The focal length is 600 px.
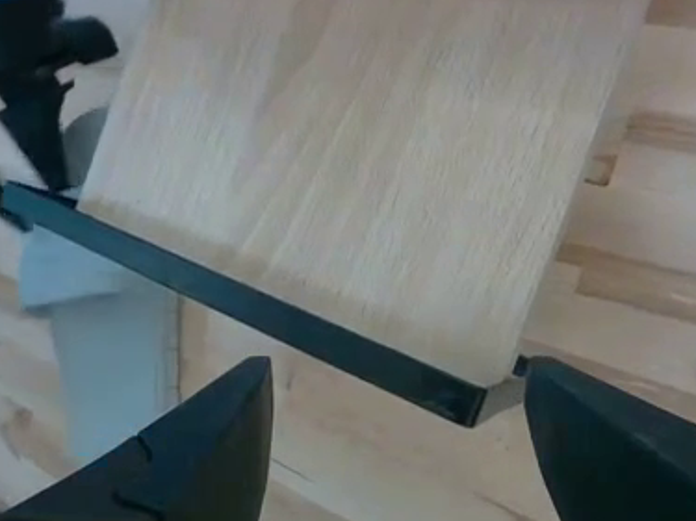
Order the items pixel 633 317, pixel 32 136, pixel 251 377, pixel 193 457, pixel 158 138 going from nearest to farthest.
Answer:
pixel 193 457 → pixel 251 377 → pixel 158 138 → pixel 633 317 → pixel 32 136

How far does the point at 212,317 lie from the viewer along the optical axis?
1.342 feet

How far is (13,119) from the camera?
37.9 cm

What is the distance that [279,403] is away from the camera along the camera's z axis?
379 millimetres

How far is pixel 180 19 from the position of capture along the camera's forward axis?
0.834 ft

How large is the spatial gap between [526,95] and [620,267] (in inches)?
6.12

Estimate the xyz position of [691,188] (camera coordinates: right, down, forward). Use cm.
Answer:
(17.1, -3.6, 29.7)

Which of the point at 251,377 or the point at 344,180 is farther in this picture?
the point at 344,180

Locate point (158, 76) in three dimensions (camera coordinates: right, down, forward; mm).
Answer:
(-79, -76, 256)

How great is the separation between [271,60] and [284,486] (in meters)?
0.257

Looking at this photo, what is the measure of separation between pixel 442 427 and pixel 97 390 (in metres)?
0.247

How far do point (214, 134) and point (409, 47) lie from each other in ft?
0.271

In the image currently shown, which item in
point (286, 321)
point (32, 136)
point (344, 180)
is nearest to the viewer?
point (286, 321)

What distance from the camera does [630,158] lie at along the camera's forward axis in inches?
12.26

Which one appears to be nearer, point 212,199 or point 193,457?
point 193,457

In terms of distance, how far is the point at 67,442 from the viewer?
44.8cm

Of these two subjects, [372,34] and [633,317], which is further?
[633,317]

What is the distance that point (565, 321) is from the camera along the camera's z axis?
31.4 centimetres

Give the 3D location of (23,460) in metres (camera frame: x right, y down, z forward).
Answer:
(-0.253, 0.156, 0.467)

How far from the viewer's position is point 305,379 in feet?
1.226

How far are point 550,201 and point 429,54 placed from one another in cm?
6.5

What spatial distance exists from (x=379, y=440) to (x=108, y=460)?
298 mm

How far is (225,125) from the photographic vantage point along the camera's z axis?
0.777 feet
